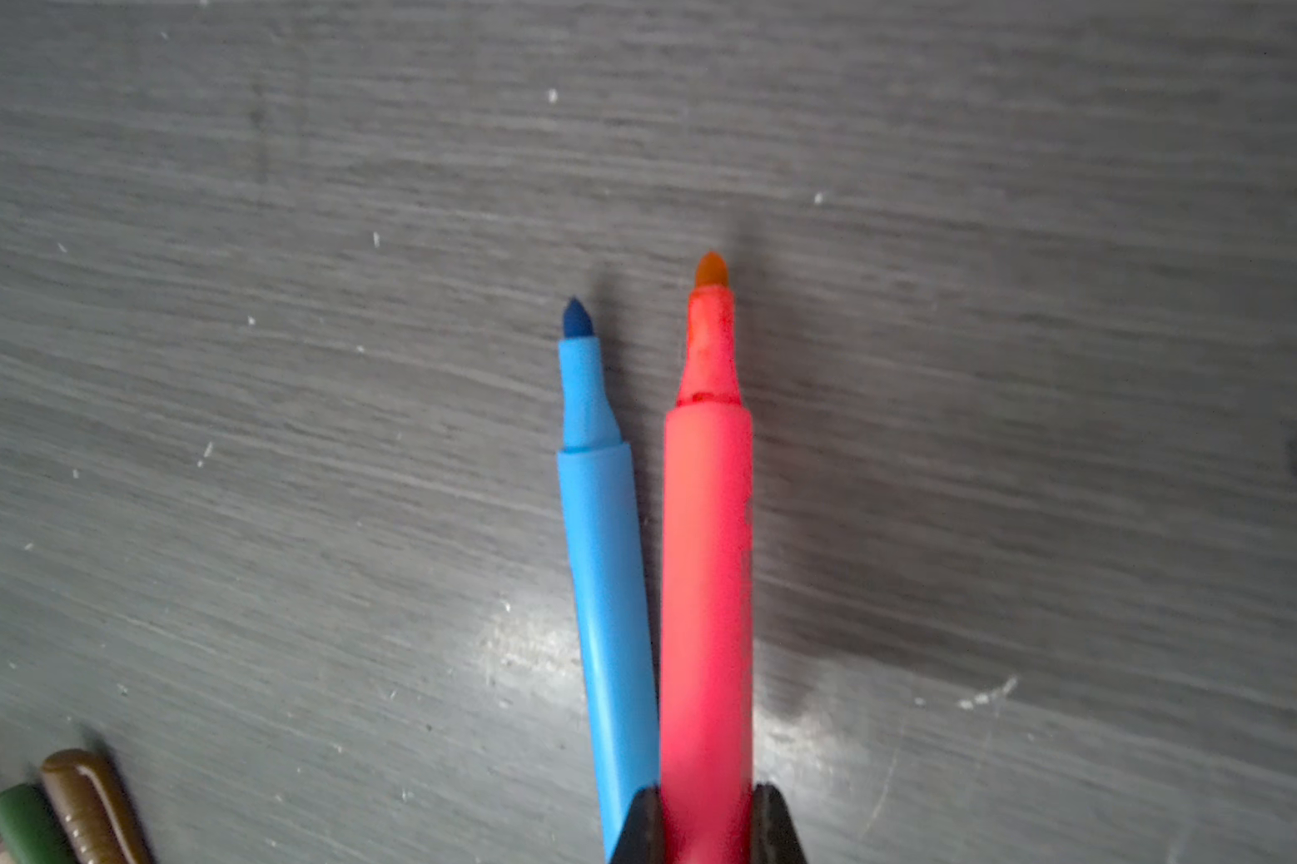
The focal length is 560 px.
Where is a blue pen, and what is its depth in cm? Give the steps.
Position in the image: (607, 579)
Edges: (572, 583), (643, 575)
Apparent size = sqrt((643 - 572)**2 + (583 - 575)**2) = 71 px
Actual size ~ 1.4 cm
Distance from the camera = focal length * actual size / apparent size = 560 * 1.4 / 71 = 11.0 cm
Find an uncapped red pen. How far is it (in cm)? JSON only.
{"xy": [708, 554], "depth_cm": 8.7}
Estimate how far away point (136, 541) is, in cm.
17.5
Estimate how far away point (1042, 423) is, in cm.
9.6
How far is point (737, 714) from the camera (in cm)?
8.6
